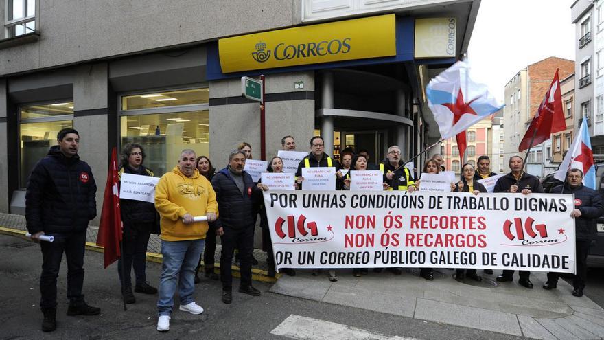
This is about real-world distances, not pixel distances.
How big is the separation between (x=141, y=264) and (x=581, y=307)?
563 centimetres

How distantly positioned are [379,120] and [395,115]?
0.37 m

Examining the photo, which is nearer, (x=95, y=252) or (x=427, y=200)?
(x=427, y=200)

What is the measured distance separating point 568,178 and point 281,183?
4080 mm

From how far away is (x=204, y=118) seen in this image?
8984 millimetres

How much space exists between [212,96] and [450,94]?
507 cm

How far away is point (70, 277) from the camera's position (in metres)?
4.24

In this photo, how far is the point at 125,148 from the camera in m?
4.82

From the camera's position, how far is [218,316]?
4.32 m

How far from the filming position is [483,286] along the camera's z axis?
213 inches

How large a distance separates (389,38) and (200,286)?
5172 millimetres

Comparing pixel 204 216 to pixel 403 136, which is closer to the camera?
pixel 204 216

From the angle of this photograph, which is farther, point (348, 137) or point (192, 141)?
point (348, 137)

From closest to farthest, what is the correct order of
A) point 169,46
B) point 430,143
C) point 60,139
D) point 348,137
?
point 60,139, point 169,46, point 348,137, point 430,143

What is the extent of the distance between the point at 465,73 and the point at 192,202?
13.3ft

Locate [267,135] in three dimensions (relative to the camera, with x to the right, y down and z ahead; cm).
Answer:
(-71, -70, 770)

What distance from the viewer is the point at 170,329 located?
12.9ft

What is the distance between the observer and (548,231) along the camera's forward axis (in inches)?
207

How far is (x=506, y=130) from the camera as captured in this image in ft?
213

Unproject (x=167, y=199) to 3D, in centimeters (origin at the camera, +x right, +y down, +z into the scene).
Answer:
(-140, 31, 394)

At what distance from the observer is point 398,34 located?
22.6ft

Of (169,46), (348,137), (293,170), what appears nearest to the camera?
(293,170)

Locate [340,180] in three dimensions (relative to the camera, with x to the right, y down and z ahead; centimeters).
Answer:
(62, 16, 600)
